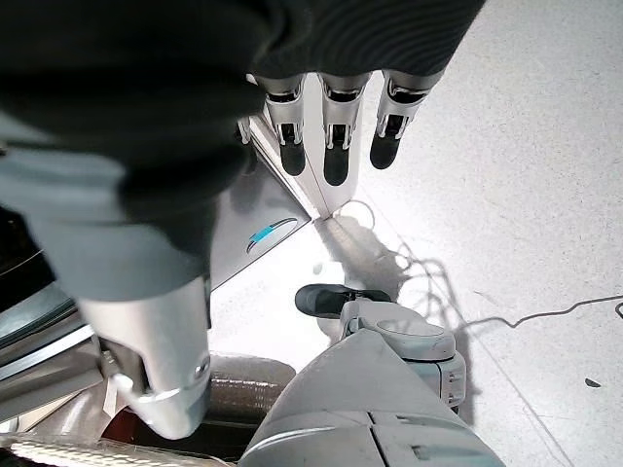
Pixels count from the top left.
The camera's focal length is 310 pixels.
- I want to know how far the point at [500, 240] is from the camera. I need it in inches. Leave out the unit.
= 22.8
- I need to know: is the point at [178, 427] over 3.3 inches from the camera? Yes or no?
= yes
- What is the distance between the camera and the point at [249, 326], in inches? Leave out the unit.
= 25.0
